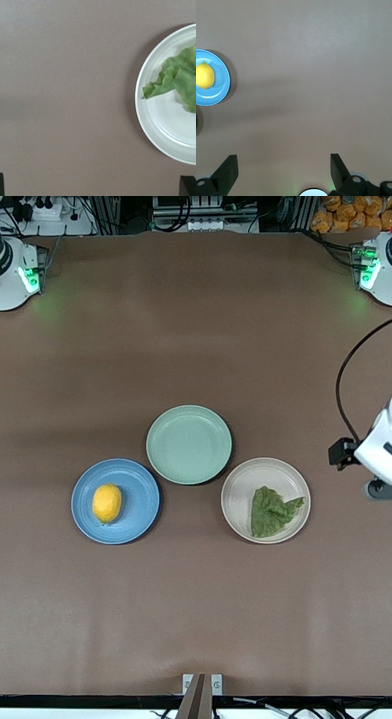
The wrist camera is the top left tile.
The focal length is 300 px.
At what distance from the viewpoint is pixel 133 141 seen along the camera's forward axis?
438mm

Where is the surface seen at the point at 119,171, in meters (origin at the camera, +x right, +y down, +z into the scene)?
(0.032, 0.109, 0.451)

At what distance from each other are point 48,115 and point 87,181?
11.5 cm

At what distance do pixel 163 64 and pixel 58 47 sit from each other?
144 millimetres

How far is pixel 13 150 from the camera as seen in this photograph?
0.449 meters

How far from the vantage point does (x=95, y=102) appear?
426mm

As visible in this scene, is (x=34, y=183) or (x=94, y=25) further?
(x=34, y=183)

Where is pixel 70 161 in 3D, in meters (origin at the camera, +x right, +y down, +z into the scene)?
(-0.041, 0.093, 0.450)

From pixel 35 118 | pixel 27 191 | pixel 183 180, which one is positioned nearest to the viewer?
pixel 183 180

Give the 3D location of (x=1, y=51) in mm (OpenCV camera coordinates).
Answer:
(-132, -64, 412)

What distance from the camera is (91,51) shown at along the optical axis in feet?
1.338

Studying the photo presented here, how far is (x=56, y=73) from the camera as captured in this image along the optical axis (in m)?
0.417

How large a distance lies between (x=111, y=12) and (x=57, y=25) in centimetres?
7.6

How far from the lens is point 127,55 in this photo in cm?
40.7

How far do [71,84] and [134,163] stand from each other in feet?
0.489

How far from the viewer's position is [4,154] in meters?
0.451

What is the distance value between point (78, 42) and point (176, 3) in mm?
141

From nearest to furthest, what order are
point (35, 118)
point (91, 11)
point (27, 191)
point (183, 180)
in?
point (183, 180) < point (91, 11) < point (35, 118) < point (27, 191)

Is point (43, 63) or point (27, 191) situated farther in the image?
point (27, 191)

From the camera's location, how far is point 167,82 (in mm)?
398

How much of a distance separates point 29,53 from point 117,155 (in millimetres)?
194

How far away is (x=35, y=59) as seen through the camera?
1.357ft

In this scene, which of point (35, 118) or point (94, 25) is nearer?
point (94, 25)
